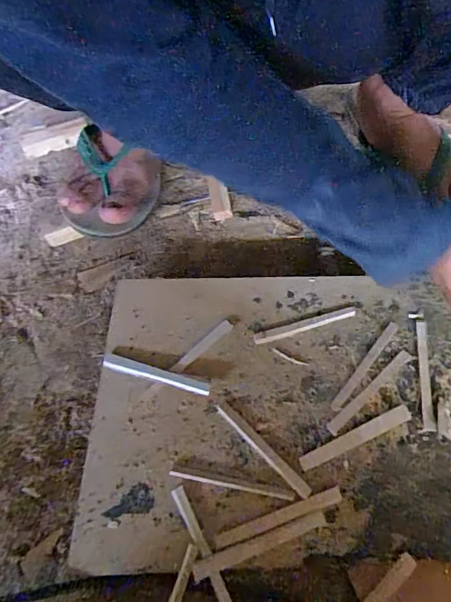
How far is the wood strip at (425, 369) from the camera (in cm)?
37.8
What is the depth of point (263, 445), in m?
0.34
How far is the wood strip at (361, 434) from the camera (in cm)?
35.2
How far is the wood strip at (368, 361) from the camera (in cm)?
38.0
